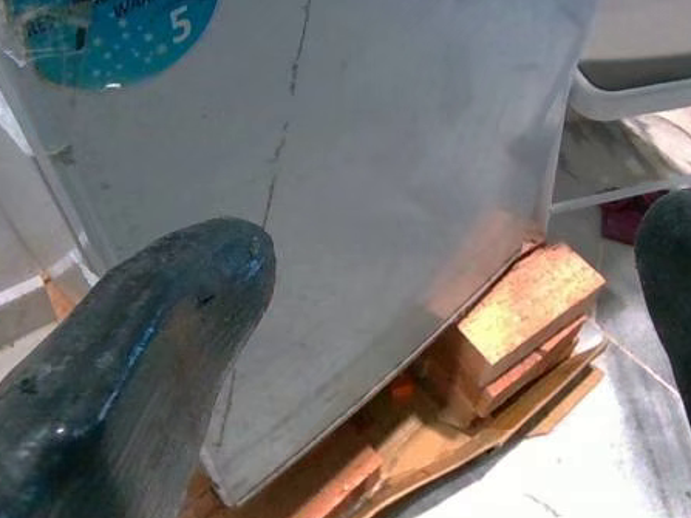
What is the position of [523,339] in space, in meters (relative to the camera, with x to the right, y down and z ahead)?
(0.206, 0.092, 0.720)

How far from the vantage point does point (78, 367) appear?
0.211ft

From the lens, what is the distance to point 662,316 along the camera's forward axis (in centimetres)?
9.2

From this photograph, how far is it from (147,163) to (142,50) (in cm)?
5.4

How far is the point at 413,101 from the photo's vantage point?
0.393m

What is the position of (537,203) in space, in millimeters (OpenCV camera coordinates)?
(229, -66, 731)

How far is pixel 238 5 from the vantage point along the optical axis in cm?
25.2

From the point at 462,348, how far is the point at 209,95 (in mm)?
535

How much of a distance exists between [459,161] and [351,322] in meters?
0.158

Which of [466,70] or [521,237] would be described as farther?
[521,237]

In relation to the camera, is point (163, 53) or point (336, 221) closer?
point (163, 53)

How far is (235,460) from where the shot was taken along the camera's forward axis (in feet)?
1.737

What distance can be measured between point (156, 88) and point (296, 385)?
320 mm

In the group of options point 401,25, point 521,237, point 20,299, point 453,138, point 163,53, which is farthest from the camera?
point 20,299

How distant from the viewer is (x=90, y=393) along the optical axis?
0.062m

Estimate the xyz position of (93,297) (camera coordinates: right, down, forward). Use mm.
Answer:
(-28, 4, 72)

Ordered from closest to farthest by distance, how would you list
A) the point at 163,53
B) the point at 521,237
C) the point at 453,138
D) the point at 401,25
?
the point at 163,53 → the point at 401,25 → the point at 453,138 → the point at 521,237

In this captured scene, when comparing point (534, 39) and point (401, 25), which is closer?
point (401, 25)

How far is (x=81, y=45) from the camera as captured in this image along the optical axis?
21.7 centimetres

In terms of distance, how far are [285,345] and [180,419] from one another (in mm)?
392

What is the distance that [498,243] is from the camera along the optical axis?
0.696m

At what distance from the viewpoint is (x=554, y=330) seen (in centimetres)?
76.8

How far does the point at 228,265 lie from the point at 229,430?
0.426m
